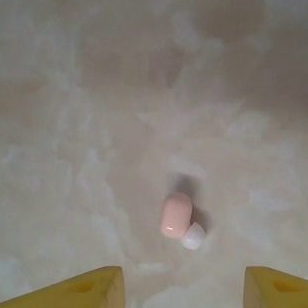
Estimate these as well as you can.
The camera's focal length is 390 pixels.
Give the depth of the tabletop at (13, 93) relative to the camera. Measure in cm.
~25.8 cm
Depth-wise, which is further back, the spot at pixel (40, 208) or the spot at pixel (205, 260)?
the spot at pixel (40, 208)
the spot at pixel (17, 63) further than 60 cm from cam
no
